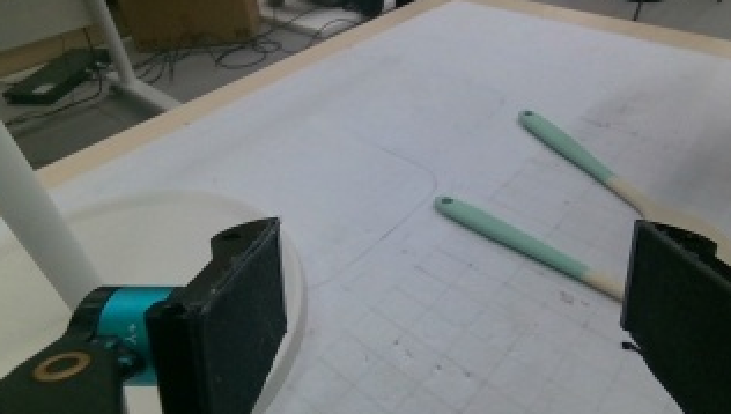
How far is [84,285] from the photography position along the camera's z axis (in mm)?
248

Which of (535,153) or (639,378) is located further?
(535,153)

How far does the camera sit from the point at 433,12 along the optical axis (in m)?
0.620

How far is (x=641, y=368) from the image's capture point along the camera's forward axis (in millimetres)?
224

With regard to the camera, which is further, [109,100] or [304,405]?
[109,100]

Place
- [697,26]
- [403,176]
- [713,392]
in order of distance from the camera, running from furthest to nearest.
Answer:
[697,26] > [403,176] > [713,392]

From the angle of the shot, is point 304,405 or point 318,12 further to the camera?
point 318,12

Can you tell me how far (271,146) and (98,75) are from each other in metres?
2.022

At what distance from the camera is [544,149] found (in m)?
0.371

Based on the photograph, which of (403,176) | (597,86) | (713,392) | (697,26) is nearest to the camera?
(713,392)

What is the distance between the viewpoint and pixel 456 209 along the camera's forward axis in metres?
0.316

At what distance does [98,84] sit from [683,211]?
2.209 metres

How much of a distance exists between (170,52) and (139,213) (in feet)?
7.142

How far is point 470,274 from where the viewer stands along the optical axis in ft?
0.920

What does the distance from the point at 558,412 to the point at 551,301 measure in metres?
0.064

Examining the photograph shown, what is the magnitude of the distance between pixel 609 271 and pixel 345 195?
0.174 meters

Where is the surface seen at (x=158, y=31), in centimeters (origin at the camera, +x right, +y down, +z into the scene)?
(-88.2, -75.4, 225.5)

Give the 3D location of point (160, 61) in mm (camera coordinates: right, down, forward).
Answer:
(-856, -613, 2208)

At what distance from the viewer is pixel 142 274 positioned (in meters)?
0.288

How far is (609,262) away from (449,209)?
0.100 m

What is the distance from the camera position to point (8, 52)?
2101mm

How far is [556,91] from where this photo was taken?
44.1 centimetres

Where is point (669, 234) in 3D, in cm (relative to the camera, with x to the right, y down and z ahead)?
(5.6, 0.5, 8.7)
